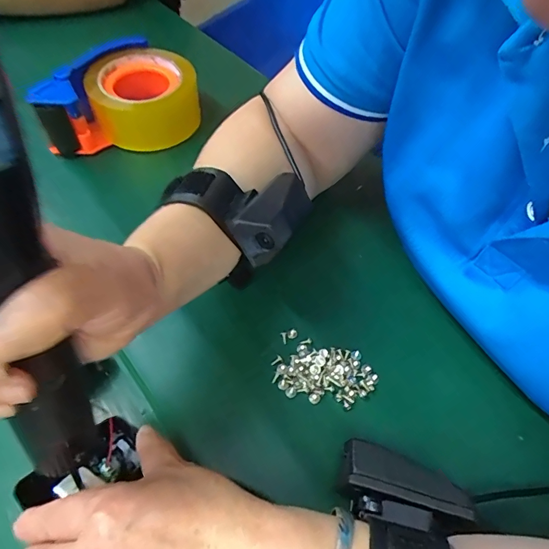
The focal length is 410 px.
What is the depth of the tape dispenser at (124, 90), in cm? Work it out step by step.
Edge pixels: (26, 96), (199, 96)
True size ~ 17.5 cm
Apparent size = 199 - 26 = 173 px
Distance = focal length * true size / apparent size = 410 * 17.5 / 173 = 41.5 cm
